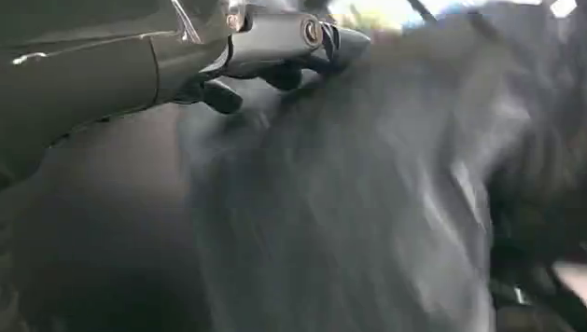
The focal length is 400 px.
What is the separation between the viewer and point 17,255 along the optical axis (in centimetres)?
23.8

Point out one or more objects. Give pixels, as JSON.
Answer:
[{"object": "blurred grey parcel", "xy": [359, 225]}]

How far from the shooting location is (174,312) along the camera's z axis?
0.283 m

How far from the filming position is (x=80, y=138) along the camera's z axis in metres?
0.347

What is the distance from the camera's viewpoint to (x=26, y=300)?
222 millimetres
